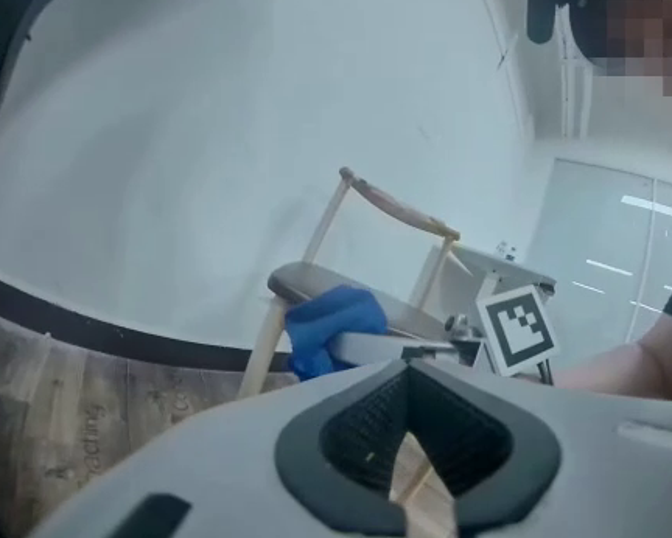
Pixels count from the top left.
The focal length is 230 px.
| nearest to cam (the leg at (262, 356)|the cloth at (333, 328)) | cloth |
| the spot at pixel (455, 42) range from camera (centimetres) | 73.1 |
| the spot at pixel (355, 277) range from camera (centimetres) | 90.4 |
